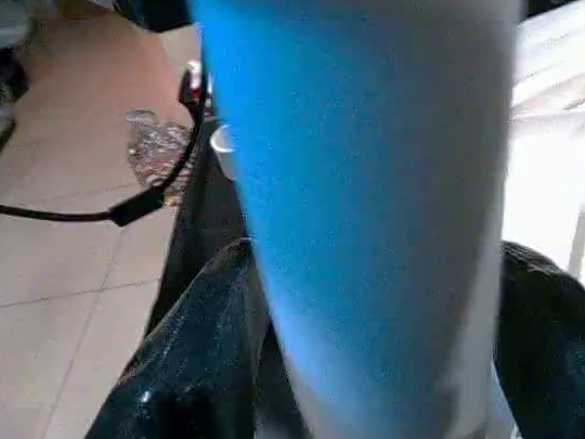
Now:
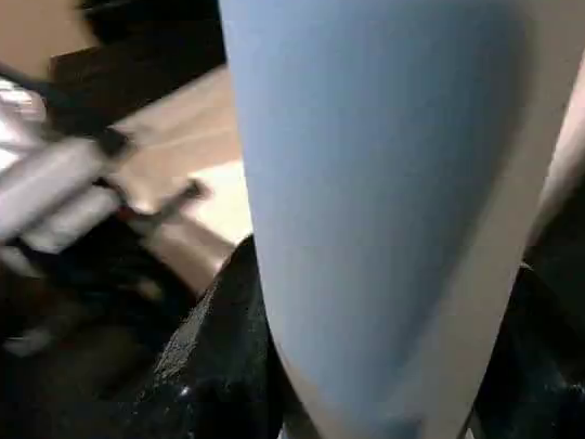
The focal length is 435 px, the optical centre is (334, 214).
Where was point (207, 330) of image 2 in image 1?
on the gripper
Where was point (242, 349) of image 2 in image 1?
on the gripper
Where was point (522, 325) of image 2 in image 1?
on the gripper
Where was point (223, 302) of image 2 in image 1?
on the gripper
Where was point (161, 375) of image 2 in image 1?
on the gripper
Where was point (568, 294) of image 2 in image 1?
out of view
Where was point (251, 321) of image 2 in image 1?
on the gripper
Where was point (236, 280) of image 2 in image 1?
on the gripper
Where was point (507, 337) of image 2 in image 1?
on the gripper
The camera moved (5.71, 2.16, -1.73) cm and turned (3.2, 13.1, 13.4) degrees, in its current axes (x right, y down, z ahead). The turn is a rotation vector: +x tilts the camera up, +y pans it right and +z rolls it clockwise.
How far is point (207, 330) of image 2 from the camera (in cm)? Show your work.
Match in image 1: it moves with the camera, so can't triangulate
Estimated depth ≈ 6.5 cm
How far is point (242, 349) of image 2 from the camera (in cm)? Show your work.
Match in image 1: it moves with the camera, so can't triangulate
Estimated depth ≈ 6.2 cm
